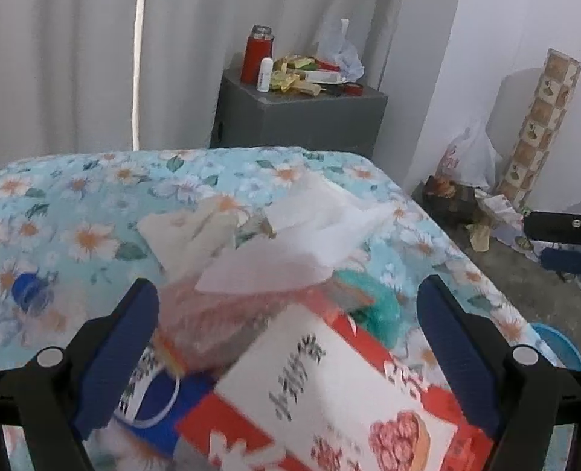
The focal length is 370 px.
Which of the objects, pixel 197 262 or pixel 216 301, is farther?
pixel 197 262

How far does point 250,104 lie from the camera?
1.040 m

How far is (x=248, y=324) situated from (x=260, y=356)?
0.030 m

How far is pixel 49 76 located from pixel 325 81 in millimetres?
890

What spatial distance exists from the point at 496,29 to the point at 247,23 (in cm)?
103.7

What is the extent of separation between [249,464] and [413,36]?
1.474m

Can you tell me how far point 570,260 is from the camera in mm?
247

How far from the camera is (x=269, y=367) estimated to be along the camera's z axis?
0.636 feet

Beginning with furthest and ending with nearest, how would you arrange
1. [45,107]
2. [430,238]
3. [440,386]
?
[45,107]
[430,238]
[440,386]

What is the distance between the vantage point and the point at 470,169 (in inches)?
57.90

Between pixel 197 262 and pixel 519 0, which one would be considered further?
pixel 519 0

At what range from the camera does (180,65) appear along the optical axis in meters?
1.004

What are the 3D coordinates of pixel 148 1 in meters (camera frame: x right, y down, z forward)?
(-0.395, -0.627, 0.812)

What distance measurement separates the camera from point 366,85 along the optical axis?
134.5cm

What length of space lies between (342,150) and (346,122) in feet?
0.362

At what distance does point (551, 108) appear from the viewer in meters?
1.156

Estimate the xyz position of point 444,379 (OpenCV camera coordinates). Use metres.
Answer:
(0.128, 0.125, 0.279)

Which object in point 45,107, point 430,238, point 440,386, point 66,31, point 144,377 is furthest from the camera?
point 45,107

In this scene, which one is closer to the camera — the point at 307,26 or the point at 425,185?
the point at 307,26

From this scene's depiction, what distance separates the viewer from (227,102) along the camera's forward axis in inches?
45.04

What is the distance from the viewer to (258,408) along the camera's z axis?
0.535 ft

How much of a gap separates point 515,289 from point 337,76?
0.990 metres

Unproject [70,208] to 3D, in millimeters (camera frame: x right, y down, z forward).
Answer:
(-244, -23, 361)
